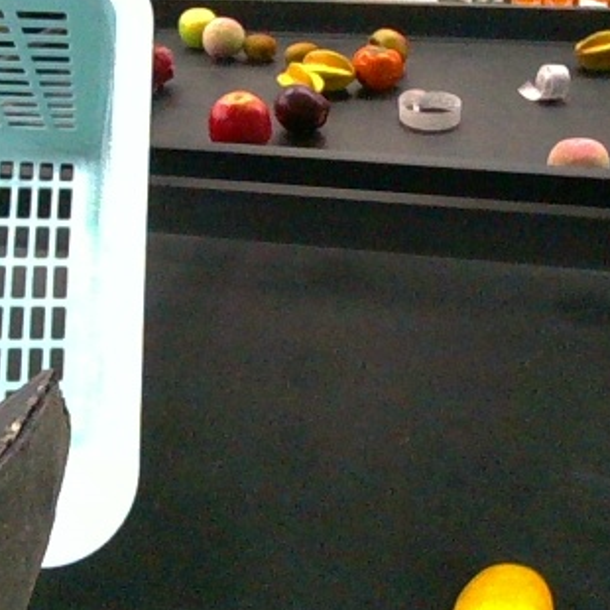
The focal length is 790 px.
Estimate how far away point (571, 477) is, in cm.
63.4
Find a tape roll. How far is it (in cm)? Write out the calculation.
Location: (427, 109)
Endpoints: (398, 111), (461, 111)
Span in pixels = 461 - 398 = 63 px
True span ≈ 9.6 cm
Depth = focal length * true span / span in pixels = 790 * 9.6 / 63 = 120.4 cm
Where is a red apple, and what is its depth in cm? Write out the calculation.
Location: (241, 119)
Endpoints: (209, 118), (272, 118)
Span in pixels = 272 - 209 = 63 px
True span ≈ 9.0 cm
Depth = focal length * true span / span in pixels = 790 * 9.0 / 63 = 112.9 cm
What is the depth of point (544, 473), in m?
0.64
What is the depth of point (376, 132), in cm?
118.0
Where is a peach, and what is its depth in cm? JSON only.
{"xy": [579, 154], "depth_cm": 100.7}
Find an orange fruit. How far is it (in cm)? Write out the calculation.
Location: (378, 63)
Endpoints: (353, 63), (403, 77)
Span in pixels = sqrt((403 - 353)^2 + (77 - 63)^2) = 52 px
True span ≈ 8.6 cm
Depth = focal length * true span / span in pixels = 790 * 8.6 / 52 = 130.7 cm
